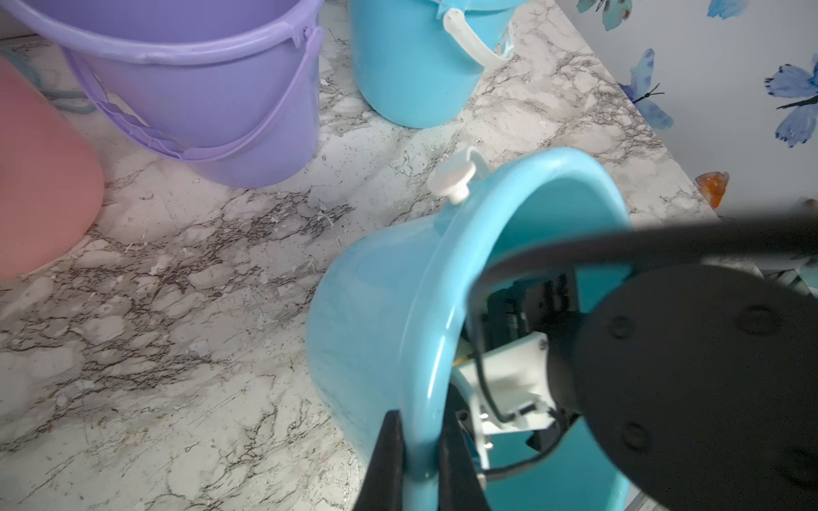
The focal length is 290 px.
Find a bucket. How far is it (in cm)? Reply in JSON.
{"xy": [424, 45], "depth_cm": 27.3}
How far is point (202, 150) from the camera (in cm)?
23.3
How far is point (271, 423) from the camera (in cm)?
26.5
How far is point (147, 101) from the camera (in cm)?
19.7
